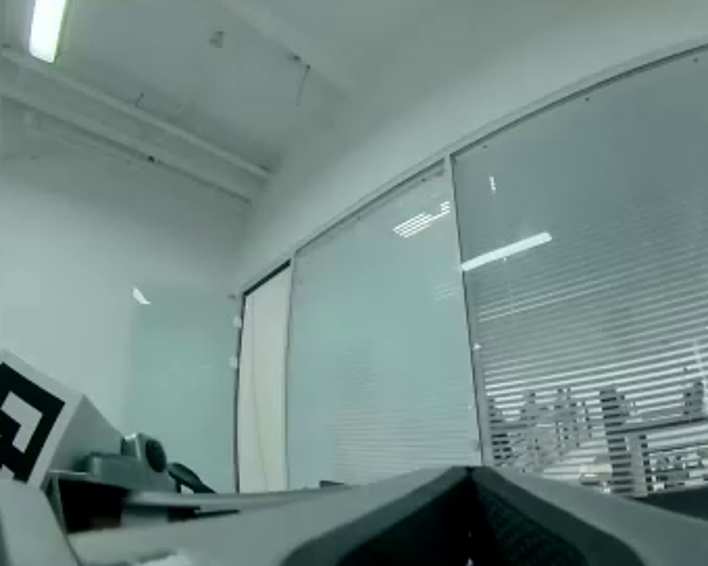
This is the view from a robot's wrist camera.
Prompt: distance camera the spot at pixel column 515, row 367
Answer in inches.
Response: I'd estimate 32.3 inches.

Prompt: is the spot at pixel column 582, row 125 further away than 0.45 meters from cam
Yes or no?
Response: yes

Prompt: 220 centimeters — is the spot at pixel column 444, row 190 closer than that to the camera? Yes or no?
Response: yes

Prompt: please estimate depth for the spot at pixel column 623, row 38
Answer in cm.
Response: That's 75.3 centimeters.

